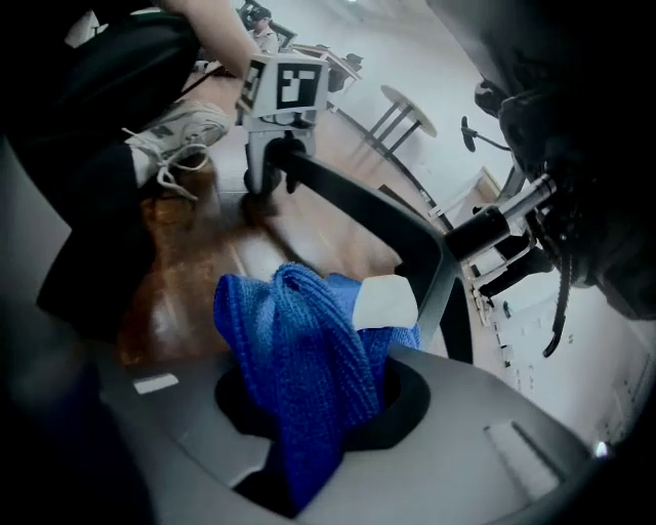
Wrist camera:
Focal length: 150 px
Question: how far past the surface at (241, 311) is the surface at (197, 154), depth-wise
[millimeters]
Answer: The gap is 151 mm.

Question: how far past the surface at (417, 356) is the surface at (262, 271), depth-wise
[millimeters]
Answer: The gap is 136 mm.

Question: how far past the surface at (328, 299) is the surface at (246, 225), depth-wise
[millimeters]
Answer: The gap is 148 mm.

